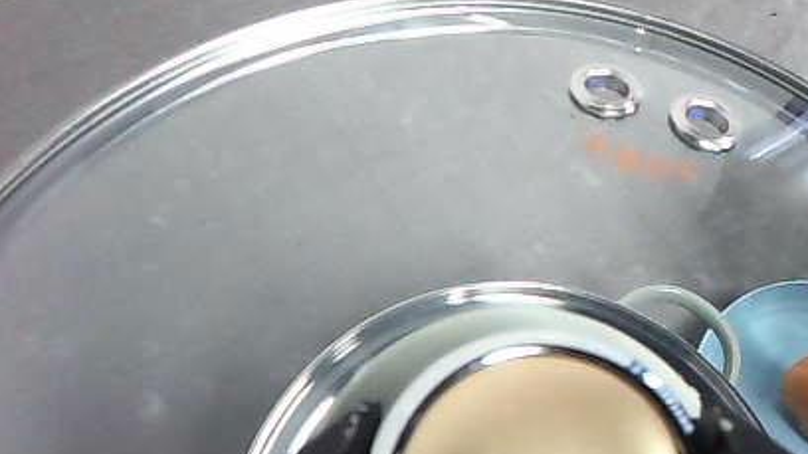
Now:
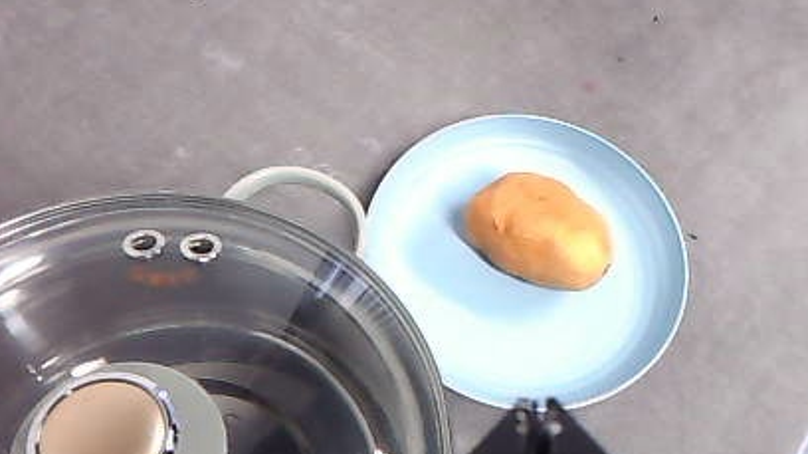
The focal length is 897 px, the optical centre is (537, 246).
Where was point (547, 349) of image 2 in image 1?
out of view
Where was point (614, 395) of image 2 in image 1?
out of view
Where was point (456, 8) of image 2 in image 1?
hidden
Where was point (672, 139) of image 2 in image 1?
out of view
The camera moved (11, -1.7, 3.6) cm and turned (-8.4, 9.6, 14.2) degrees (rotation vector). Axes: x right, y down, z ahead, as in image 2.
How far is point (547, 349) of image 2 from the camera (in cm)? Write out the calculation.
Match in image 1: out of view, so can't triangulate
Depth by eye ≈ 54.2 cm
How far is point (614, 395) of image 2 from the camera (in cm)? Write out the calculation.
Match in image 1: out of view, so can't triangulate
Depth by eye ≈ 54.2 cm
